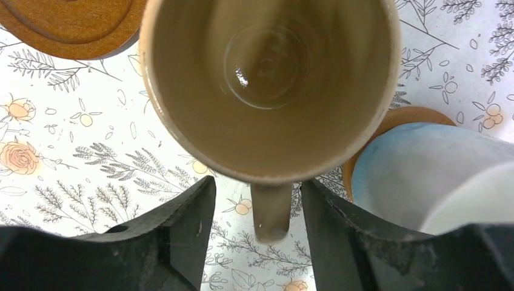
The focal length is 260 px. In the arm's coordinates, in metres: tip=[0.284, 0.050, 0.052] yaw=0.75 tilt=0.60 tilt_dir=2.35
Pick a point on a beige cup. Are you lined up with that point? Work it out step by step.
Beige cup: at (270, 72)
Going straight down, the gripper lands at: (258, 180)
Gap right in the image ≈ 0.007 m
Gap up in the image ≈ 0.059 m
Image right, in the arm's axes = (cos(yaw), sin(yaw)) = (cos(0.75), sin(0.75)) = (0.732, 0.682)
Image up, in the arm's axes = (-sin(yaw), cos(yaw)) = (-0.682, 0.732)
Move = gap right × image right + gap up × image up = 0.007 × (0.732, 0.682) + 0.059 × (-0.682, 0.732) = (-0.035, 0.048) m
Target = tip + move = (0.284, 0.050) + (-0.035, 0.048) = (0.249, 0.098) m
Length of the move = √((-0.035)² + 0.048²) = 0.059 m
Lined up (within 0.02 m)? 0.059 ≥ 0.02, so no
